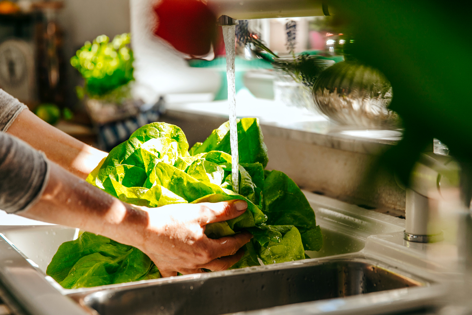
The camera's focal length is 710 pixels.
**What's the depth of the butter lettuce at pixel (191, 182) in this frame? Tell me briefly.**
The z-distance from the camera to the butter lettuce at pixel (191, 182) is 0.906 metres.

